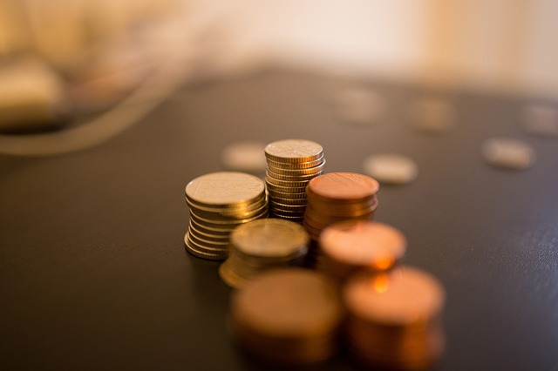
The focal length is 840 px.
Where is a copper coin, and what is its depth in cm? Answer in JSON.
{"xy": [288, 304], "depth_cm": 16.4}
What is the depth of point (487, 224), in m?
0.22
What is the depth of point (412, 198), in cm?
23.4
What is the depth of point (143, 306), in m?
0.18
